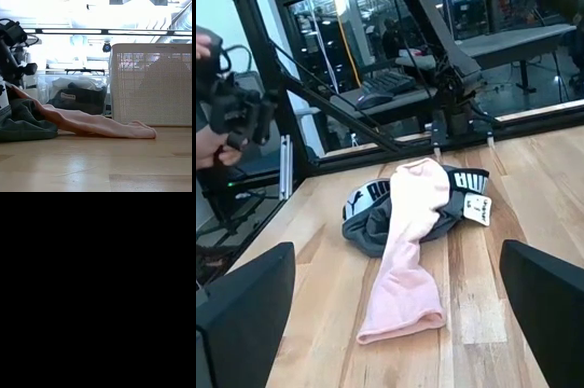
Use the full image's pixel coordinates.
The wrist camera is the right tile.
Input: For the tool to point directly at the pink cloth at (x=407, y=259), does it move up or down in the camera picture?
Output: down
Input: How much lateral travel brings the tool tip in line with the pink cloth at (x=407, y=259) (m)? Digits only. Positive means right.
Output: 0.031
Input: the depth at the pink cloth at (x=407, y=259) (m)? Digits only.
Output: 0.379
